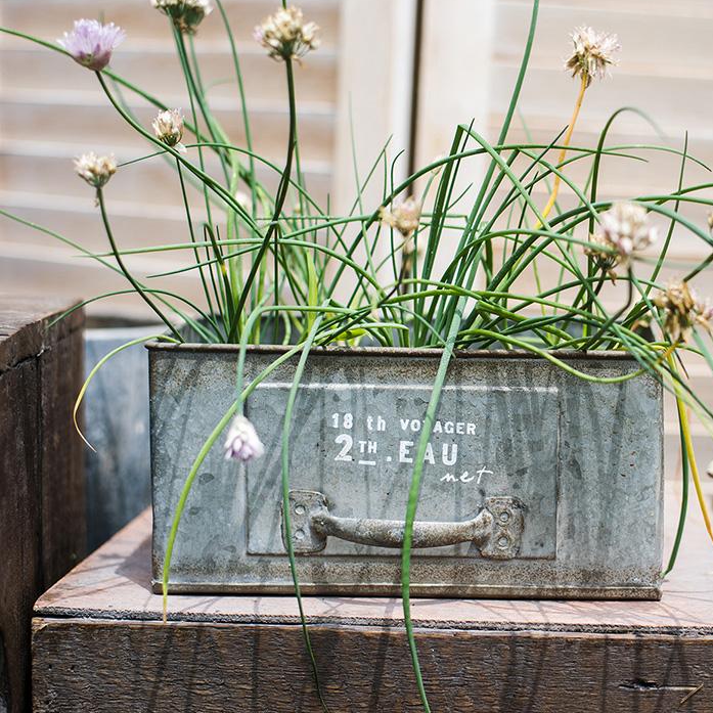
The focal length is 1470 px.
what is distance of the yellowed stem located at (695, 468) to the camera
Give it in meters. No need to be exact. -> 0.61 m.
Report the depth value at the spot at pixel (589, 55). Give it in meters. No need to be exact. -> 0.63 m.
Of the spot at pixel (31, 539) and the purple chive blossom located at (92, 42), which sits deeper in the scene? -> The spot at pixel (31, 539).
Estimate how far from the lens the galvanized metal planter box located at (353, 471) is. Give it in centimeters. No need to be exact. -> 62 cm.
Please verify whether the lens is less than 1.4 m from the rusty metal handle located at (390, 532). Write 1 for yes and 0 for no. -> 1
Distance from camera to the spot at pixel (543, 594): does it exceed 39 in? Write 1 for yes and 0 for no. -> 0
